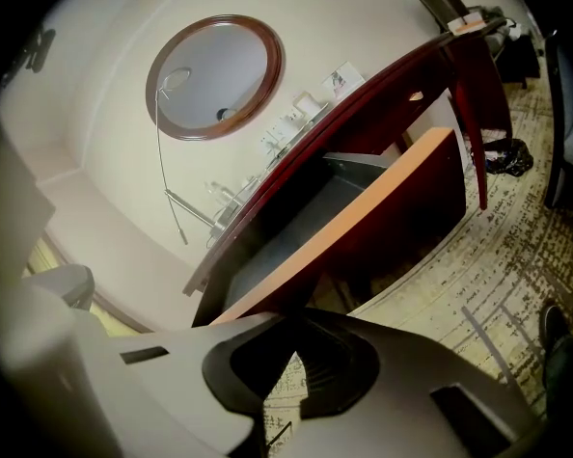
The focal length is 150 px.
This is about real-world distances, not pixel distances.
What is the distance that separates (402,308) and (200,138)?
4.292 ft

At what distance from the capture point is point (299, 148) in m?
0.23

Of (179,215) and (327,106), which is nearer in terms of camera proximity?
(327,106)

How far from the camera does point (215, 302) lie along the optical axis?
33.0 centimetres

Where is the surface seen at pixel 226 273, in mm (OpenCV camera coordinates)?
(-162, 117, 365)

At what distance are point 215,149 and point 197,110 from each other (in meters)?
0.25

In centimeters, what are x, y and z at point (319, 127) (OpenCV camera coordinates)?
(5.3, -16.8, 21.1)

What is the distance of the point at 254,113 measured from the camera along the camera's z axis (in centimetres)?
62.1

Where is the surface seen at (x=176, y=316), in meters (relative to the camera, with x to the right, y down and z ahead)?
(-0.693, 0.538, 0.699)

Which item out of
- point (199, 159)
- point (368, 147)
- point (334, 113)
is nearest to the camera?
point (334, 113)

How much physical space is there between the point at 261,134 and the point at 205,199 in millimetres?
496

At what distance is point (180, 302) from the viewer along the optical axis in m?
0.79

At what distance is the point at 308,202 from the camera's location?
0.30 m

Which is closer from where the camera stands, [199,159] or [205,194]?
[199,159]

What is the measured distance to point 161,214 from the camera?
33.28 inches

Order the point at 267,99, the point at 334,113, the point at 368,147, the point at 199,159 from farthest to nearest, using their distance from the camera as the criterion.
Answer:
1. the point at 199,159
2. the point at 267,99
3. the point at 368,147
4. the point at 334,113

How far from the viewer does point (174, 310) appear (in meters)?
0.72

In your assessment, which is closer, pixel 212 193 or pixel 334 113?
pixel 334 113

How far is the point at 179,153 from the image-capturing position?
688 millimetres

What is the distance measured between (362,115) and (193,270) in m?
1.31

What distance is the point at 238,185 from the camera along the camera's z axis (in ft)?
2.63

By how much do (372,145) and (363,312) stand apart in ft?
2.48

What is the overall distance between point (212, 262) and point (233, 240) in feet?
0.29
